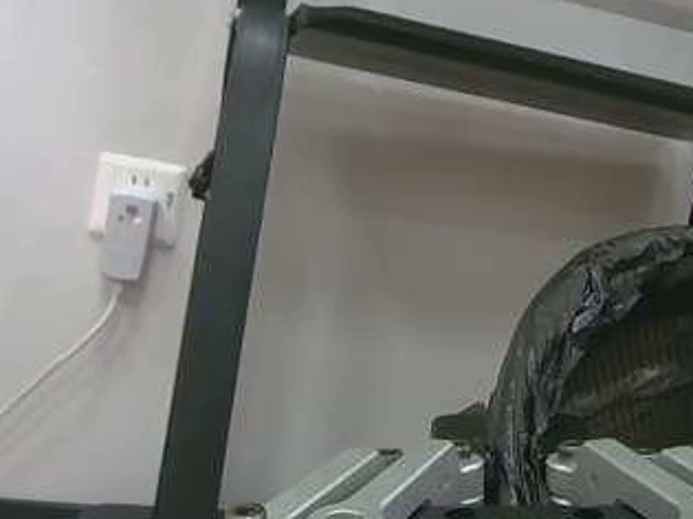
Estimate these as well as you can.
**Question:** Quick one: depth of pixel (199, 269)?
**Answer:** About 65.3 cm.

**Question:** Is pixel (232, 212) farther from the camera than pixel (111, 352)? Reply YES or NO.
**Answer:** NO.

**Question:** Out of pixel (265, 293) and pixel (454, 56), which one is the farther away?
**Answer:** Pixel (265, 293).

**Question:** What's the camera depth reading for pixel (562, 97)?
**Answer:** About 75.2 cm.

